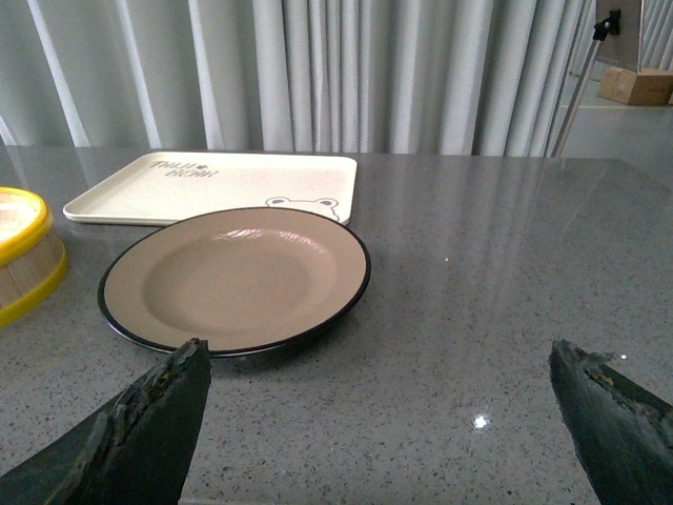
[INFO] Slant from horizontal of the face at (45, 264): 89 deg
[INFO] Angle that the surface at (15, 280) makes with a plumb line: 4 deg
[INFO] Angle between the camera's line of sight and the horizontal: 30 deg
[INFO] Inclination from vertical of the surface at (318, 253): 58 deg
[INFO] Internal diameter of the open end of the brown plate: 0.201 m
